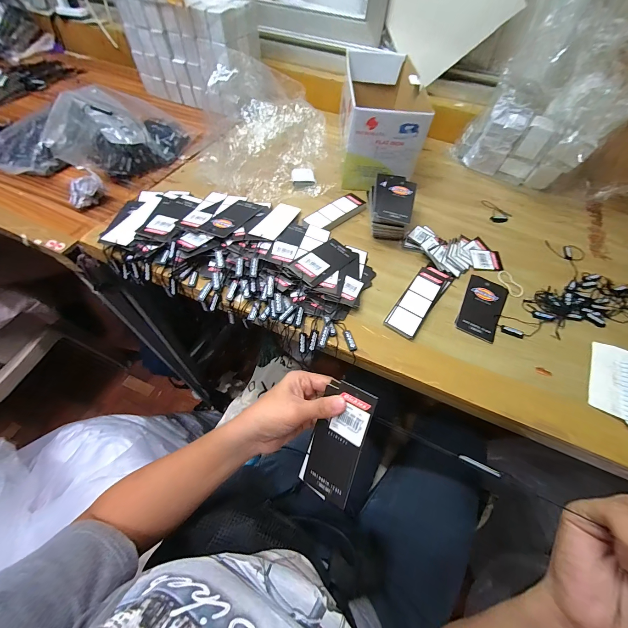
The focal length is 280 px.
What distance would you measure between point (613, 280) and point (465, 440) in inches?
13.69

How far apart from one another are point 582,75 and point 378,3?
0.435m

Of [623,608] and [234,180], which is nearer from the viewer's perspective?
[623,608]

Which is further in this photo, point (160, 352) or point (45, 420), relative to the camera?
point (45, 420)

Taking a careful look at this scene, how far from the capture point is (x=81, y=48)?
35.52 inches

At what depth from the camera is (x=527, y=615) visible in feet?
0.613

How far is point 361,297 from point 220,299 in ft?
0.631

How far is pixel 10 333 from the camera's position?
2.515 ft

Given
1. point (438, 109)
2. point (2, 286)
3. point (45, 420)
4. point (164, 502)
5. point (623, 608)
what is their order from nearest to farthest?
point (623, 608) → point (164, 502) → point (438, 109) → point (2, 286) → point (45, 420)

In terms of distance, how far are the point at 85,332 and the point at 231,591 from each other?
3.861 ft

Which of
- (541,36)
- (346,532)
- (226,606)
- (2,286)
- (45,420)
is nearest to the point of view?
(226,606)

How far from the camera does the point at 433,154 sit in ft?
2.037

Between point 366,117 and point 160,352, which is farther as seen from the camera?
point 160,352

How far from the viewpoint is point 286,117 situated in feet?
1.557

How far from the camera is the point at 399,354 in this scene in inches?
13.62

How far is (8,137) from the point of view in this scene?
54.3cm

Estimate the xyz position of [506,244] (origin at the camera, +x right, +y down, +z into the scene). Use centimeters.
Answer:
(32.1, -11.6, 47.2)

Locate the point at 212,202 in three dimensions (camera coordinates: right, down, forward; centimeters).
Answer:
(-16.8, -18.5, 46.8)

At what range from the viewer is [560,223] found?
0.510m

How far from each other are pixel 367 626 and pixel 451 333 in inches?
13.38

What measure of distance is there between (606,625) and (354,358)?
9.84 inches

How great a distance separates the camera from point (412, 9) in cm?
57.6

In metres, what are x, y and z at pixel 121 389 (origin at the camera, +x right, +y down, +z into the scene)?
(-0.806, 0.315, 1.186)
